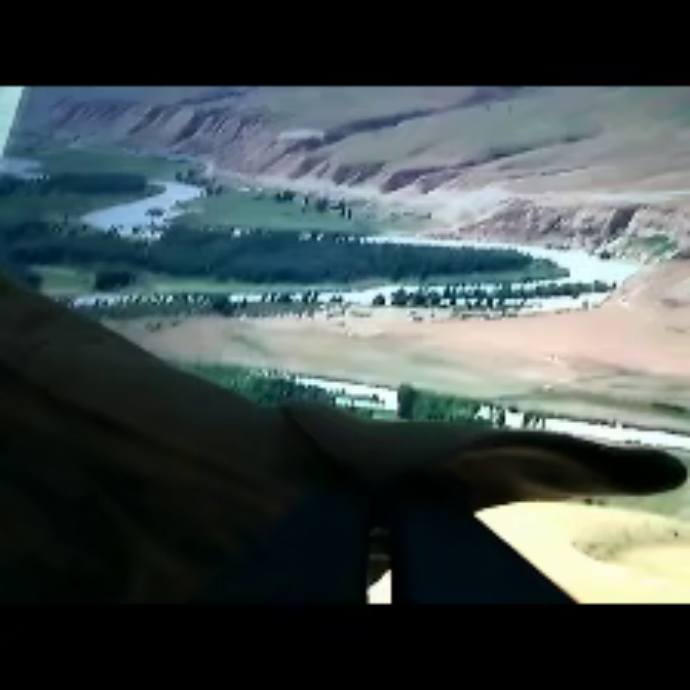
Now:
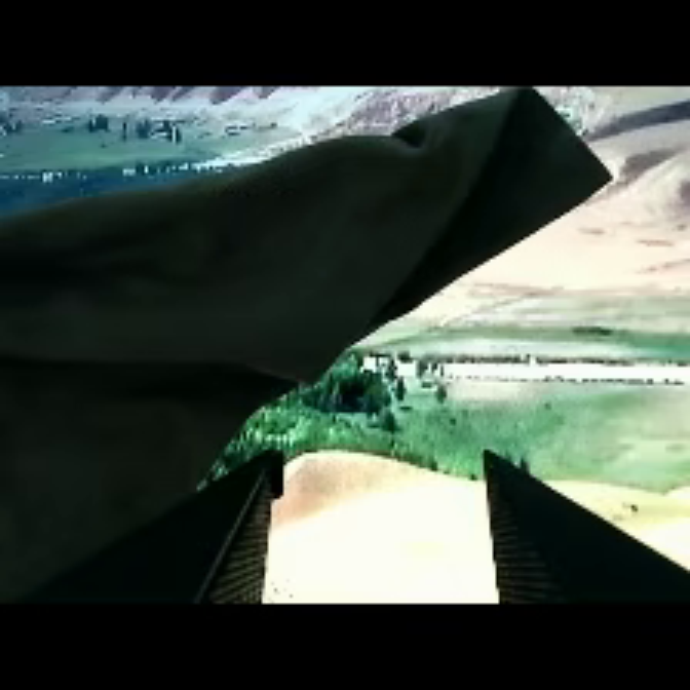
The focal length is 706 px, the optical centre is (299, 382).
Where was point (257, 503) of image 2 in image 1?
on the gripper
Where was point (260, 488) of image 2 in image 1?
on the gripper
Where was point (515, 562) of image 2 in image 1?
on the gripper
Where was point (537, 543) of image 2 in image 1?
on the gripper
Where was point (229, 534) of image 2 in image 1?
on the gripper
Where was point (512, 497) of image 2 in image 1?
on the gripper
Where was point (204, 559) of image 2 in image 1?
on the gripper
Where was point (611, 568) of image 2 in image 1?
on the gripper
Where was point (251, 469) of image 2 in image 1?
on the gripper
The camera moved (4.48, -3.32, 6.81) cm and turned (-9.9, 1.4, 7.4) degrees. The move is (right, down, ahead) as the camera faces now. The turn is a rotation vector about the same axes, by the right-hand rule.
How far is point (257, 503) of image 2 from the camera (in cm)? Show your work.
In image 1: it moves with the camera, so can't triangulate
Estimated depth ≈ 14.4 cm
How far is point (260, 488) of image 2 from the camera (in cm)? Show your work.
In image 1: it moves with the camera, so can't triangulate
Estimated depth ≈ 14.6 cm
